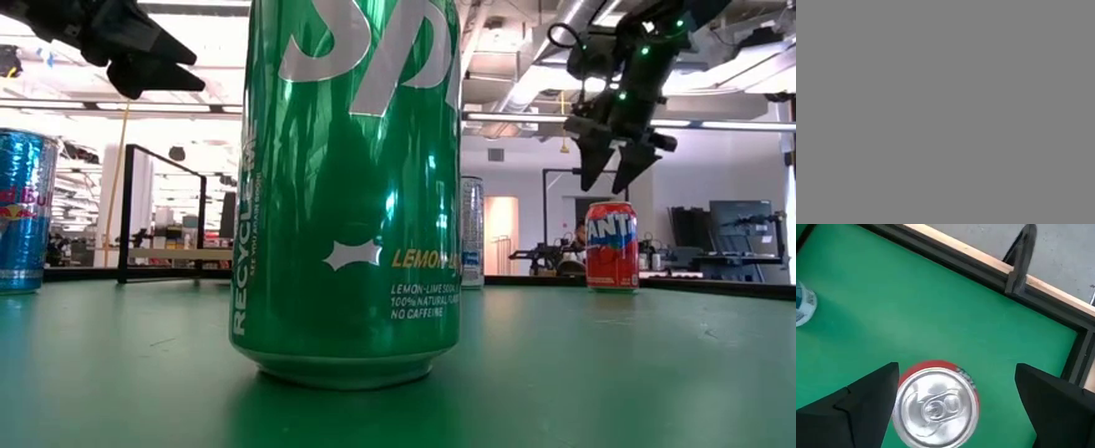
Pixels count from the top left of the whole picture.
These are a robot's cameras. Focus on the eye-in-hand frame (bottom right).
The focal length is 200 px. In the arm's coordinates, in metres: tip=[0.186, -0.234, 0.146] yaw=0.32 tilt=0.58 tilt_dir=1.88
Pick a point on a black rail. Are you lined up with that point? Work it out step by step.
Black rail: at (987, 270)
Going straight down, the gripper lands at: (954, 374)
Offset right in the image ≈ 0.053 m
Offset up in the image ≈ 0.140 m
Image right, in the arm's axes = (cos(yaw), sin(yaw)) = (cos(0.32), sin(0.32)) = (0.949, 0.315)
Image up, in the arm's axes = (-sin(yaw), cos(yaw)) = (-0.315, 0.949)
Move = offset right · image right + offset up · image up = 0.053 · (0.949, 0.315) + 0.140 · (-0.315, 0.949) = (0.006, 0.150) m
Goal = tip + move = (0.186, -0.234) + (0.006, 0.150) = (0.192, -0.084) m
Length of the move = √(0.006² + 0.150²) = 0.150 m
Lined up (within 0.02 m)? 0.150 ≥ 0.02, so no
